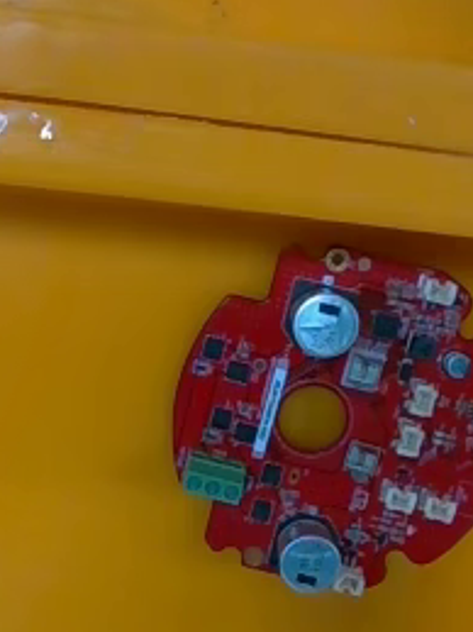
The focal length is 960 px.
How far back from the lens is pixel (435, 330)? Give it in centimeters.

~25.6 centimetres

How far back from the lens is pixel (430, 533)? Give it in centimeters.

~26.4 centimetres

How far back from the lens is pixel (30, 501)? Give it in centimeters.

~25.8 centimetres

How far back from the lens is pixel (225, 357)? Give it in centimeters.

~25.6 centimetres

How far back from the lens is pixel (15, 491)? Give it in centimeters.

~25.6 centimetres

